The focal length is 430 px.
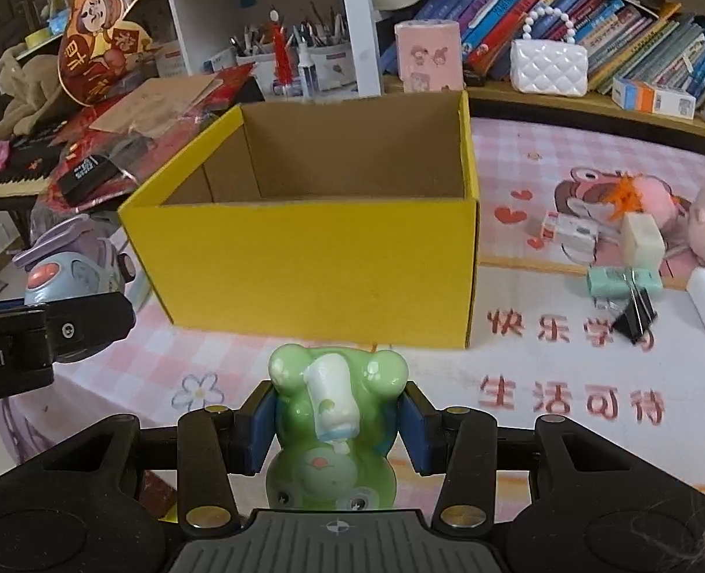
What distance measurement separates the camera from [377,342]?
299 millimetres

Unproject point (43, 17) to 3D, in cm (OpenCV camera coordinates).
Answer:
(-99.9, -89.2, 94.3)

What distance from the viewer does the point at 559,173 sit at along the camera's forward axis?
462 millimetres

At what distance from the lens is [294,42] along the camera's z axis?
814mm

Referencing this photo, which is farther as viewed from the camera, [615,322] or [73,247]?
[615,322]

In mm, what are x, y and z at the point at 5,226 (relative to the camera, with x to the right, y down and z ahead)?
(-2042, -362, 1944)

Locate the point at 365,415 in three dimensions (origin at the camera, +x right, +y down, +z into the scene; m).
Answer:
(0.004, 0.036, 0.119)

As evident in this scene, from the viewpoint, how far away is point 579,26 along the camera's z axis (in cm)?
52.1

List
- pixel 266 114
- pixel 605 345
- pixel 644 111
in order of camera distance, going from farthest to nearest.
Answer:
pixel 644 111, pixel 266 114, pixel 605 345

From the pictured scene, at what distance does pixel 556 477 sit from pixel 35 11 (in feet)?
5.852

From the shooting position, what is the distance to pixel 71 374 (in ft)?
1.009

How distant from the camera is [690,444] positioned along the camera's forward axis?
0.656 ft

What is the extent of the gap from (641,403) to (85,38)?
1.046 m

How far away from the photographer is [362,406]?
4.69 inches

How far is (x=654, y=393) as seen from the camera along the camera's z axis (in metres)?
0.234

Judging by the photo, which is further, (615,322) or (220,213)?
(615,322)

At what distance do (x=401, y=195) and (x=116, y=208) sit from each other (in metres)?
0.413

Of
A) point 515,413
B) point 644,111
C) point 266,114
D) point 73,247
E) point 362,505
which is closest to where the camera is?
point 362,505

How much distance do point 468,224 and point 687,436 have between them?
0.202 meters

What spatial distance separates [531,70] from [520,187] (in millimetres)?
252

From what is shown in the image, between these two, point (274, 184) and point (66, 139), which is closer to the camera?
point (274, 184)

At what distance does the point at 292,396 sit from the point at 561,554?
89mm

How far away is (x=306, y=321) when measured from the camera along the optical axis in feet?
0.993
